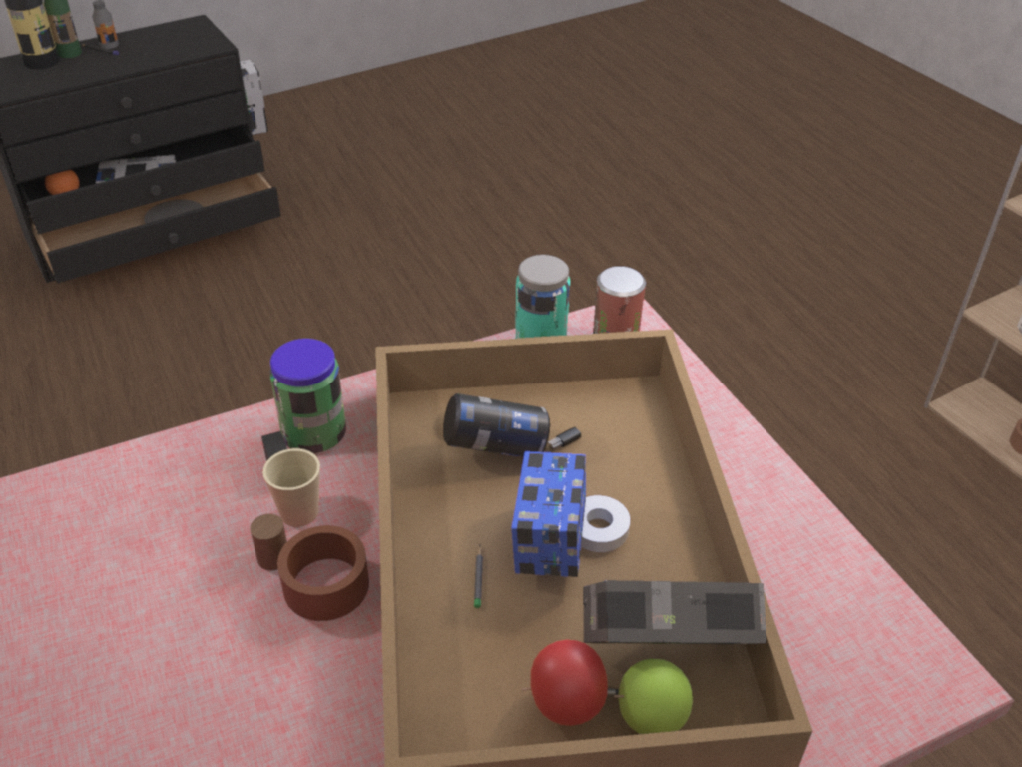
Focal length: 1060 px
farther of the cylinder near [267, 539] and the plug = the plug
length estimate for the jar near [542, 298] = 0.1 m
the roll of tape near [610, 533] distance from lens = 1.2 m
